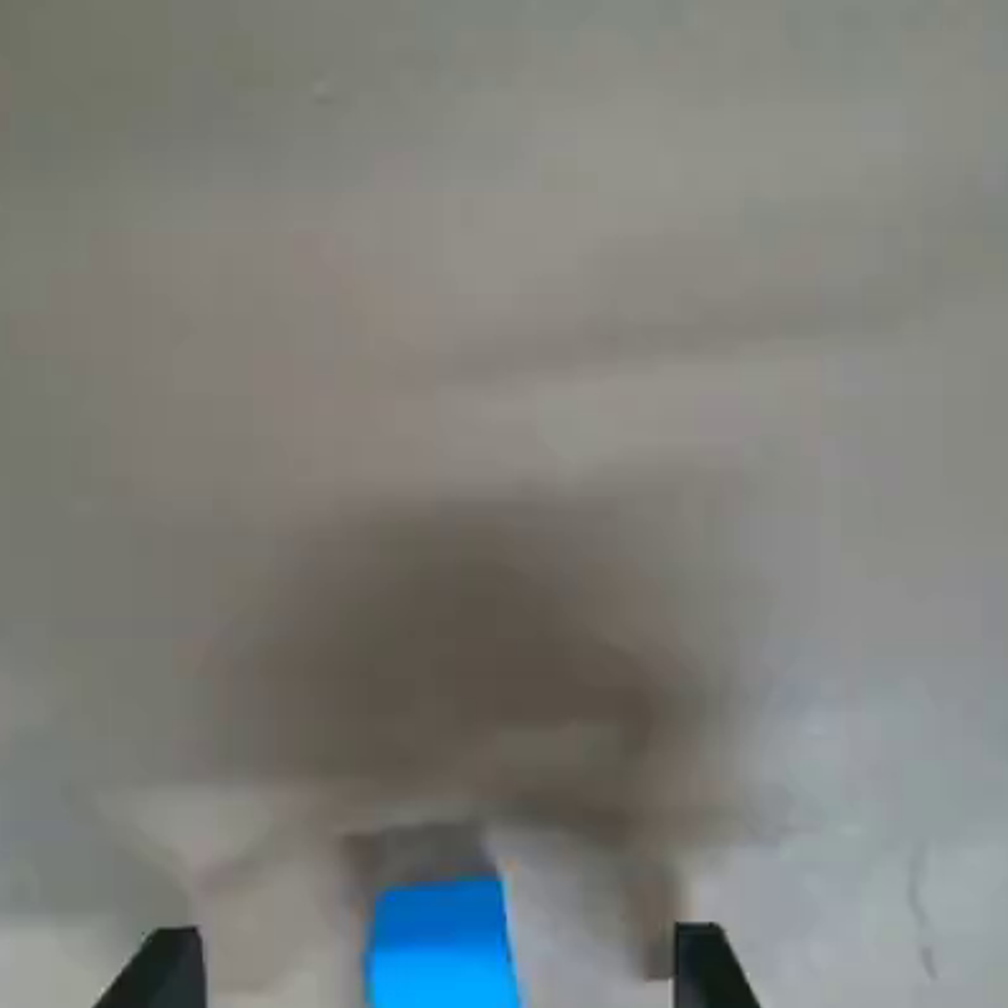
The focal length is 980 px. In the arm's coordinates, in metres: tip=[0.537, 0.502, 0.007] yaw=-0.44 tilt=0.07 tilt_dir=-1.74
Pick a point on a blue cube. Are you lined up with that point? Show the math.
Blue cube: at (439, 1001)
Going straight down, the gripper lands at: (446, 945)
Error right in the picture ≈ 0.000 m
Error up in the picture ≈ 0.003 m
Picture right, in the arm's axes = (cos(yaw), sin(yaw)) = (cos(-0.44), sin(-0.44)) = (0.905, -0.426)
Picture up, in the arm's axes = (-sin(yaw), cos(yaw)) = (0.426, 0.905)
Move = error right × picture right + error up × picture up = 0.000 × (0.905, -0.426) + 0.003 × (0.426, 0.905) = (0.001, 0.003) m
Goal = tip + move = (0.537, 0.502) + (0.001, 0.003) = (0.538, 0.505) m
Length of the move = √(0.001² + 0.003²) = 0.003 m
Lined up (within 0.02 m)? 0.003 < 0.02, so yes
